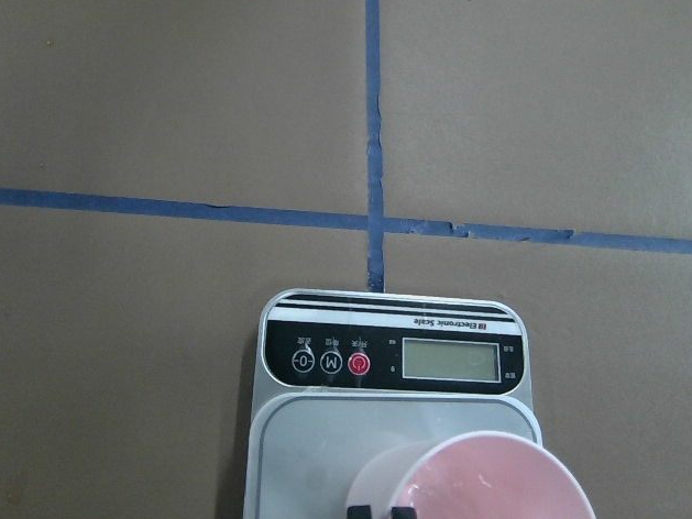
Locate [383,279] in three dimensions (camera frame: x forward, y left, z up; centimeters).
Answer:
(30.8, -2.3, -1.2)

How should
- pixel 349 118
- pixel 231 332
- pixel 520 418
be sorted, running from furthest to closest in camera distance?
pixel 349 118, pixel 231 332, pixel 520 418

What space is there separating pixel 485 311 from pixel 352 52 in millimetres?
199

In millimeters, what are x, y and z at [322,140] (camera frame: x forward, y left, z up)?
(331, 15, 77)

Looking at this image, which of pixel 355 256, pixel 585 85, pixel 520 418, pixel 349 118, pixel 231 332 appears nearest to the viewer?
pixel 520 418

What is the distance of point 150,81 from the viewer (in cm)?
32.5

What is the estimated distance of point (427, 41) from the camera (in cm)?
36.6

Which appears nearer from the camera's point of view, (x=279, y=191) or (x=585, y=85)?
(x=279, y=191)

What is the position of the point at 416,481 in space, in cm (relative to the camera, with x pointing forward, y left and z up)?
(22.7, -3.1, -9.8)

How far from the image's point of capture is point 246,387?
0.914 ft

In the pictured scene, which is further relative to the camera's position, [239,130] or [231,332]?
[239,130]

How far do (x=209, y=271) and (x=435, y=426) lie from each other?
0.150 m

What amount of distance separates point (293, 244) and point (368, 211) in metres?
0.052

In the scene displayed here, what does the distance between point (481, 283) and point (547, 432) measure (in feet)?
0.309

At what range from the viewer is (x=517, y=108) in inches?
14.19

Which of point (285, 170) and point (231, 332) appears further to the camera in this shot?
point (285, 170)

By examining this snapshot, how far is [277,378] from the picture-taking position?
262 millimetres

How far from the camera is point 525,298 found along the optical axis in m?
0.318

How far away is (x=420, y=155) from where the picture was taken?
0.338 meters

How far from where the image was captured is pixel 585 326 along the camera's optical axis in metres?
0.319

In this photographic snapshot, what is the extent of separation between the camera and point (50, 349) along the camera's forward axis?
270 mm

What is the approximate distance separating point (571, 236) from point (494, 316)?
9.2cm

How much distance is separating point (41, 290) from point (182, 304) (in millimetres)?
75
